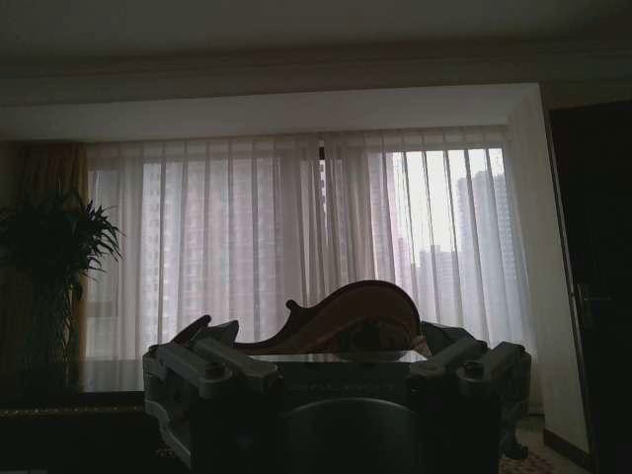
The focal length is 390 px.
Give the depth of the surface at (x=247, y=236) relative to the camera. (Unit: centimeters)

314.2cm

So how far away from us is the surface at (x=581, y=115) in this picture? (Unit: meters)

2.153m

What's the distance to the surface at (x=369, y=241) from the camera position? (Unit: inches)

123.5in

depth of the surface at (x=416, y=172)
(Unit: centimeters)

321.5cm

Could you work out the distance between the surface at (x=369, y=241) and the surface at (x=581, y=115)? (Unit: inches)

63.1in

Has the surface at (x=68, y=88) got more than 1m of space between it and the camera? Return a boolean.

true

